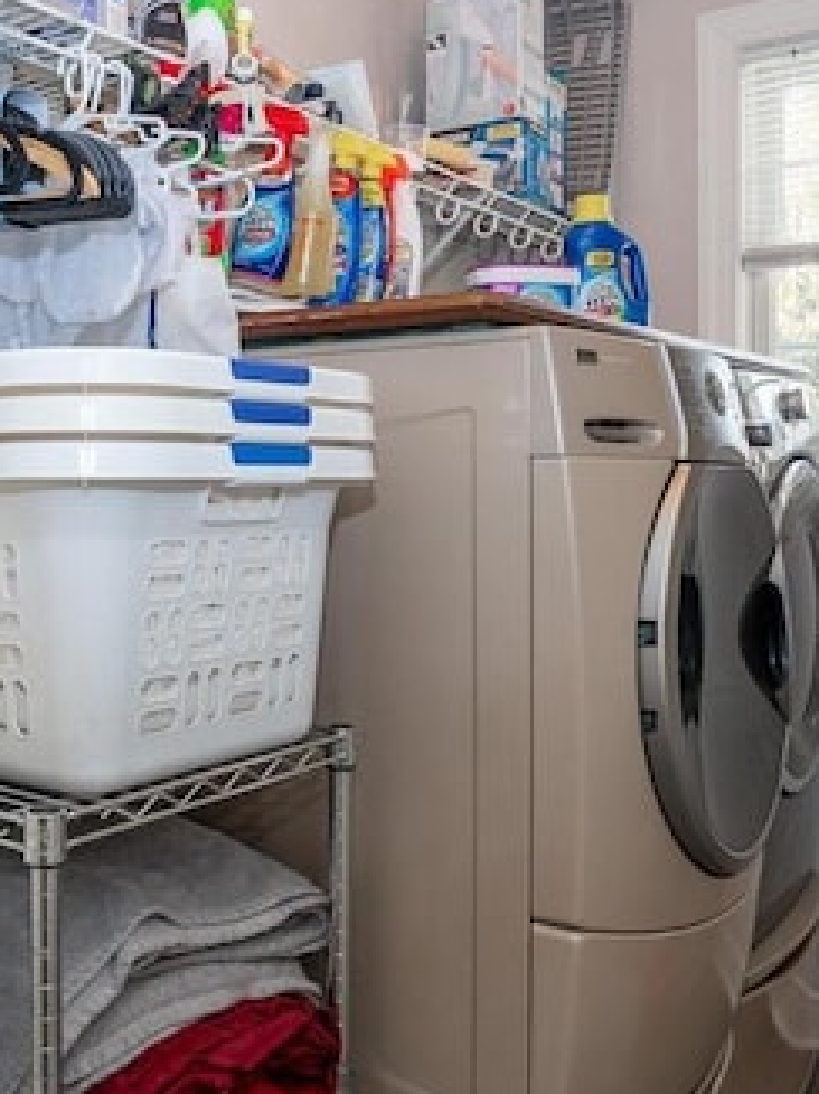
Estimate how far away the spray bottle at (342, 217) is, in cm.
201.6
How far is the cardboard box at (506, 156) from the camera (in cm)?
260.4
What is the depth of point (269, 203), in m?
1.915
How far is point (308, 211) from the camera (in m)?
1.938
